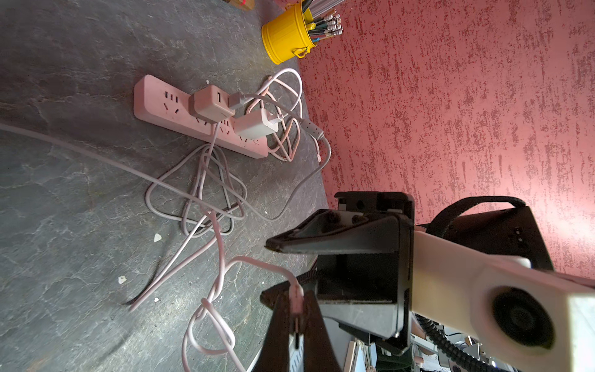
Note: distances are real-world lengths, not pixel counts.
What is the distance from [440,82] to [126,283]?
846mm

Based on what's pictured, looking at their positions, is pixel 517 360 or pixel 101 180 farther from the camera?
pixel 101 180

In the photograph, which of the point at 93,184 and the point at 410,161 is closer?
the point at 93,184

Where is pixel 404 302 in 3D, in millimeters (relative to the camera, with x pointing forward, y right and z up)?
(136, 71, -72)

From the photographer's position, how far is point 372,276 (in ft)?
0.481

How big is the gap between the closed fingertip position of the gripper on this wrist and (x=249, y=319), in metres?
0.313

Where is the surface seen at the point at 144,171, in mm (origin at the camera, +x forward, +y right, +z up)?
(241, -175, 14)

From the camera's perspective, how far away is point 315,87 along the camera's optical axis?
80.1cm

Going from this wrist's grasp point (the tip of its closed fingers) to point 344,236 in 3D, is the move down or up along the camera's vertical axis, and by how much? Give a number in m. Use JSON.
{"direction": "up", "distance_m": 0.022}

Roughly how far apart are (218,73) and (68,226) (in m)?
0.297

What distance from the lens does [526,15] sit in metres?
0.541

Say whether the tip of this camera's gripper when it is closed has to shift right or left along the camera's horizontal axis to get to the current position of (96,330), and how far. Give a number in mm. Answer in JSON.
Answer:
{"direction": "left", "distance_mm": 178}

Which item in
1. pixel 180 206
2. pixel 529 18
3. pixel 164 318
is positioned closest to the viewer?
pixel 164 318

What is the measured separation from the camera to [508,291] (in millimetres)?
93

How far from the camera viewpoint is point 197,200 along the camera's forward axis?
0.294m

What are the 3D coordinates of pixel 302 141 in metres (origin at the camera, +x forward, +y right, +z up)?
(0.667, 0.023, 0.129)

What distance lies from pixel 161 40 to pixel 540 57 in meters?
0.874

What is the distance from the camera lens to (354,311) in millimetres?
123

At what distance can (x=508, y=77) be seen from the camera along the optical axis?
578 millimetres

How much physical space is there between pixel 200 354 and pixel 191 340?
49mm

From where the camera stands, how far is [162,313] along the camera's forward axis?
236 millimetres

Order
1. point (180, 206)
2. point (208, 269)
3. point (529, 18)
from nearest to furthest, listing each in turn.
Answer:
point (180, 206), point (208, 269), point (529, 18)

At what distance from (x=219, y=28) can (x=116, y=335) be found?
45.7cm

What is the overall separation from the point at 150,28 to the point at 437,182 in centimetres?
81.1

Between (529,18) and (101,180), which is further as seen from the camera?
(529,18)

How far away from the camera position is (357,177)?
804 millimetres

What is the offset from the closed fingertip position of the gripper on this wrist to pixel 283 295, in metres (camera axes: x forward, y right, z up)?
(-0.002, -0.005, 0.004)
